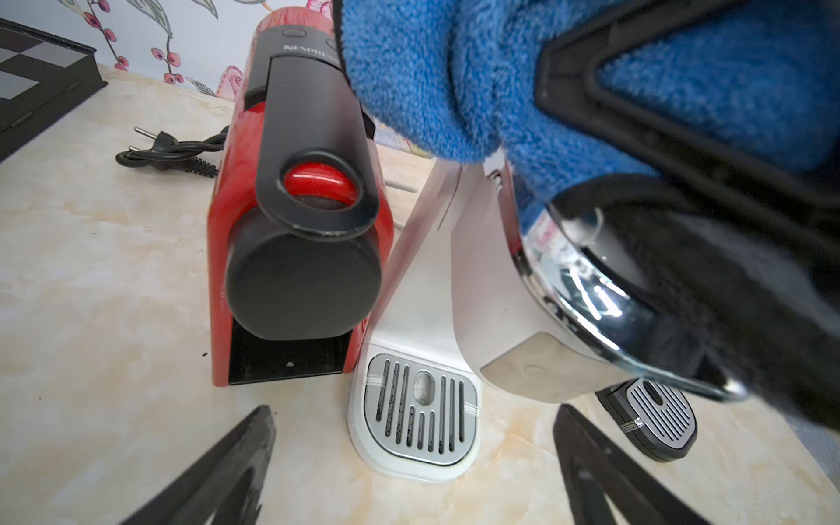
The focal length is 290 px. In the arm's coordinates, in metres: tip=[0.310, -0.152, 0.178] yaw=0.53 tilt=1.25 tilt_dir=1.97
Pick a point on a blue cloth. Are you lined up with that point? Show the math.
Blue cloth: at (707, 66)
Going straight down, the gripper lands at: (328, 492)
Offset right in the image ≈ 0.013 m
Offset up in the image ≈ 0.026 m
Image right, in the arm's axes = (cos(yaw), sin(yaw)) = (cos(0.53), sin(0.53)) = (0.863, 0.506)
Image up, in the arm's axes = (-sin(yaw), cos(yaw)) = (-0.506, 0.863)
Move = offset right × image right + offset up × image up = 0.013 × (0.863, 0.506) + 0.026 × (-0.506, 0.863) = (-0.002, 0.029) m
Goal = tip + move = (0.310, -0.152) + (-0.002, 0.029) = (0.308, -0.123) m
Length of the move = √((-0.002)² + 0.029²) = 0.029 m
Lined up (within 0.02 m)? 0.029 ≥ 0.02, so no
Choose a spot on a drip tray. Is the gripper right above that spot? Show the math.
Drip tray: at (421, 401)
Going straight down, the gripper lands at: (328, 492)
Offset right in the image ≈ 0.064 m
Offset up in the image ≈ 0.060 m
Image right, in the arm's axes = (cos(yaw), sin(yaw)) = (cos(0.53), sin(0.53)) = (0.863, 0.506)
Image up, in the arm's axes = (-sin(yaw), cos(yaw)) = (-0.506, 0.863)
Move = offset right × image right + offset up × image up = 0.064 × (0.863, 0.506) + 0.060 × (-0.506, 0.863) = (0.025, 0.084) m
Goal = tip + move = (0.310, -0.152) + (0.025, 0.084) = (0.335, -0.068) m
Length of the move = √(0.025² + 0.084²) = 0.088 m
Lined up (within 0.02 m)? 0.088 ≥ 0.02, so no
